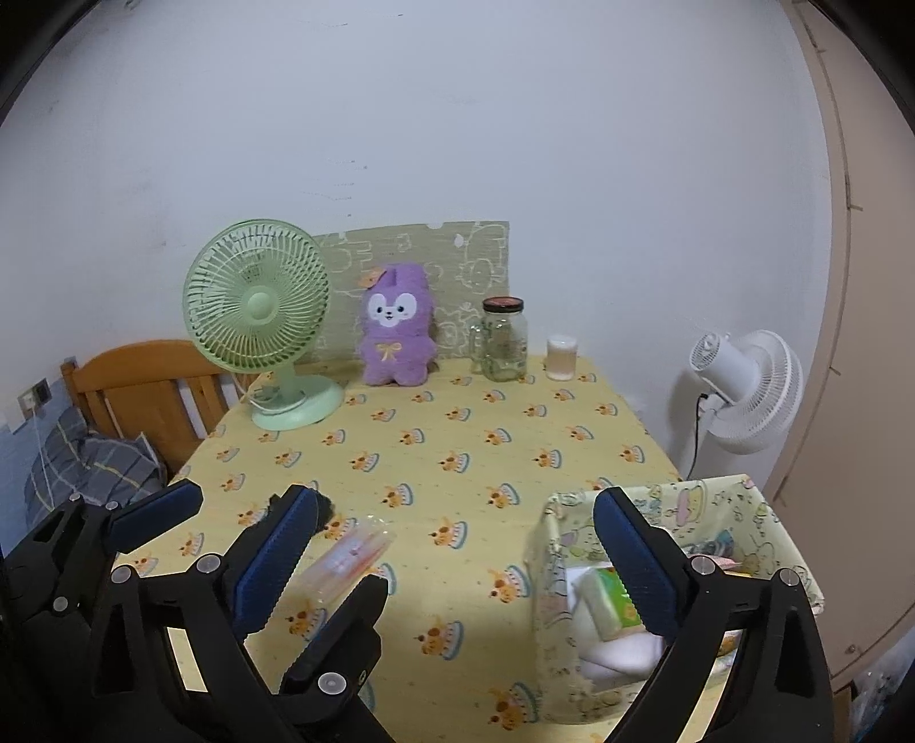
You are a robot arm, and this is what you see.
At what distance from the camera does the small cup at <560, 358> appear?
Roughly 60.5 cm
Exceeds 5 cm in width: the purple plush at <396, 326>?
Yes
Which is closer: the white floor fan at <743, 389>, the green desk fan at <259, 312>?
The green desk fan
